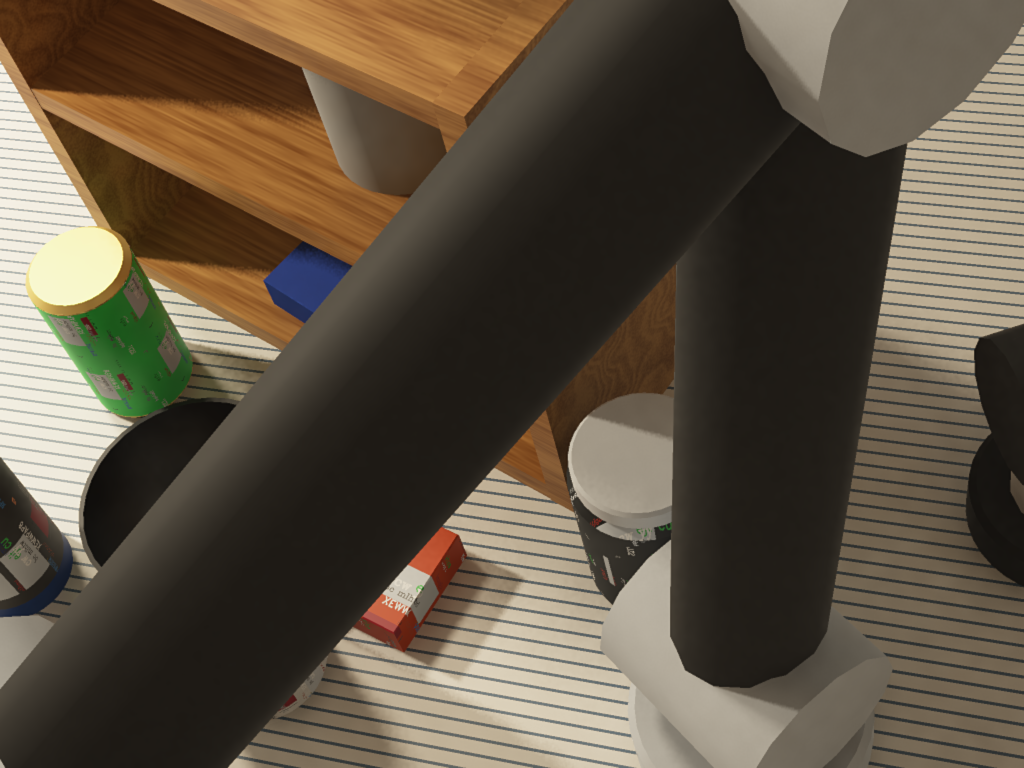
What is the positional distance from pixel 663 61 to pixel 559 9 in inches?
11.20

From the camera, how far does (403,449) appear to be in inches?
19.51

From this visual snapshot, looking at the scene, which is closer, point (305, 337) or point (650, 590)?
point (305, 337)

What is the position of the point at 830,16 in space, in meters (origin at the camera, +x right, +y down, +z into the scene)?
(0.081, -0.094, 0.432)

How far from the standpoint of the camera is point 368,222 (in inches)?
35.69

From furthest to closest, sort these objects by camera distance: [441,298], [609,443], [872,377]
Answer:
[872,377]
[609,443]
[441,298]

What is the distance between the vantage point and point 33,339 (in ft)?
3.737

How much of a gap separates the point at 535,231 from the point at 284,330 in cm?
62.8

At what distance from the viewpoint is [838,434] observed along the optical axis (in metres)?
0.639

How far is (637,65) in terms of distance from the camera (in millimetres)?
466

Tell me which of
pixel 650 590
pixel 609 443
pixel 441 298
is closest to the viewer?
pixel 441 298

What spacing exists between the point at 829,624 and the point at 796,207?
0.321 meters

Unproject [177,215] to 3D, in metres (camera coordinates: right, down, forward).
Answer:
(-0.229, -0.115, 1.156)

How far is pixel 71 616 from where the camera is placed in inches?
21.14

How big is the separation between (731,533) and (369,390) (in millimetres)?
238

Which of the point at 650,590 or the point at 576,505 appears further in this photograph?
the point at 576,505

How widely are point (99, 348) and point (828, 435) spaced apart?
534mm

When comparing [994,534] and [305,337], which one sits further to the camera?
[994,534]

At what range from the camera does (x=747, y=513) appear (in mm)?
668

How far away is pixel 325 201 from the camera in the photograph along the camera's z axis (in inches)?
36.21

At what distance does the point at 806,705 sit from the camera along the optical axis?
0.766 meters

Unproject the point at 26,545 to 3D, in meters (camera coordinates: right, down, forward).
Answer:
(-0.282, 0.094, 0.981)
